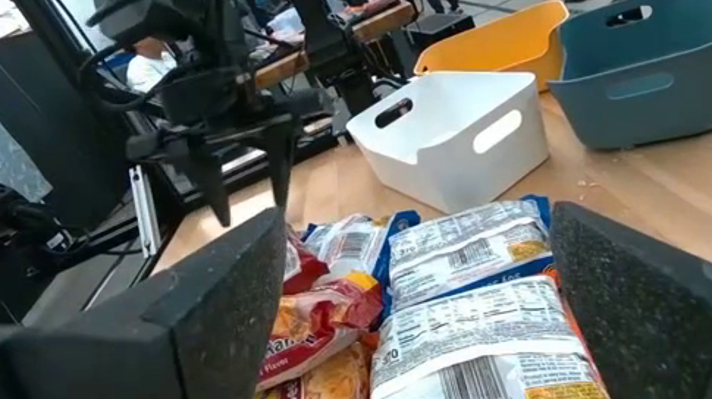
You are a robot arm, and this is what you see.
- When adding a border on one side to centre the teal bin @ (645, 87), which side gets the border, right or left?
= right
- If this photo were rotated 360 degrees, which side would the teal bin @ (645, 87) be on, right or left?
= right
